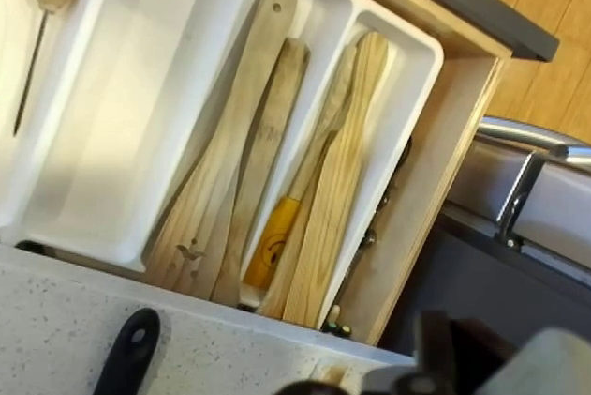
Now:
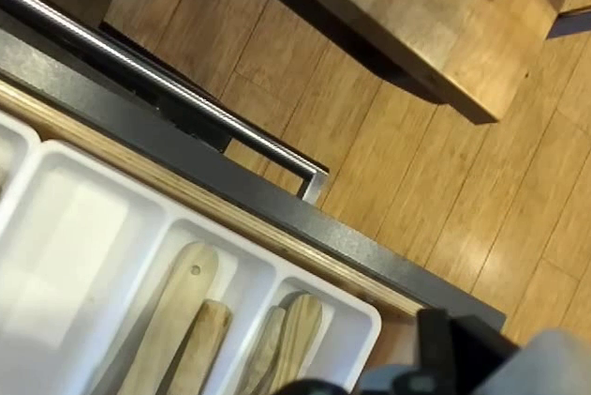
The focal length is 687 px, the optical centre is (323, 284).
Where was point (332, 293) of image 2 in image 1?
[401, 27]
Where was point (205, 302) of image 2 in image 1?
[286, 39]
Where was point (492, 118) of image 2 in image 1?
out of view
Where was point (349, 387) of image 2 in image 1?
[414, 116]
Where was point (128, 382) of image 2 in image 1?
[227, 112]
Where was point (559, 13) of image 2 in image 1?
out of view
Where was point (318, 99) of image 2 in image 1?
out of view
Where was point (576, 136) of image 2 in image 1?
out of view
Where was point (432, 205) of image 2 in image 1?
out of view
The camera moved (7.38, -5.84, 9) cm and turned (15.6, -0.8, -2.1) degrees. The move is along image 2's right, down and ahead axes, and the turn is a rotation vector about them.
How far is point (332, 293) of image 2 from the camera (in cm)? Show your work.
Match in image 1: (401, 27)
Lens distortion: small
Corrected for the turn = (401, 27) rotated by (-15.6, 0.8, 2.1) degrees = (411, 228)
Parallax in x = 411 - 332 = 79 px
Pixels from centre = 411 - 323 = 88 px
Depth = (focal length * move right - pixels from centre * move ahead) / parallax = (687 * 7.38 - 88 * 9) / 79 = (5070.06 - 792) / 79 = 4278.06 / 79 = 54.2 cm
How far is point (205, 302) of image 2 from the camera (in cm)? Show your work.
Match in image 1: (286, 39)
Lens distortion: small
Corrected for the turn = (286, 39) rotated by (-15.6, 0.8, 2.1) degrees = (303, 235)
Parallax in x = 303 - 205 = 98 px
Pixels from centre = 303 - 323 = -20 px
Depth = (focal length * move right - pixels from centre * move ahead) / parallax = (687 * 7.38 - (-20) * 9) / 98 = (5070.06 - (-180)) / 98 = 5250.06 / 98 = 53.6 cm
